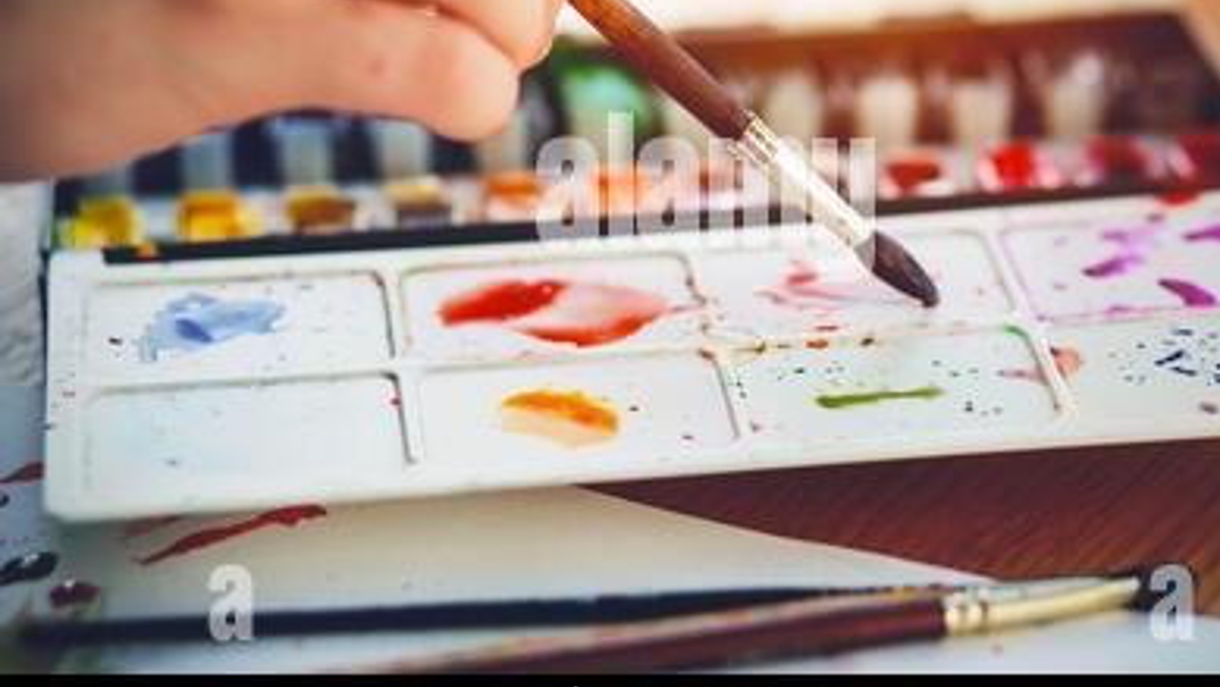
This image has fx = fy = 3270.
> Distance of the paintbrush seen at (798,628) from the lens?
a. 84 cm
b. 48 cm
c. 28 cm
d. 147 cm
b
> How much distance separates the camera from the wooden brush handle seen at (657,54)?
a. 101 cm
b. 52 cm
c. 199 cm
b
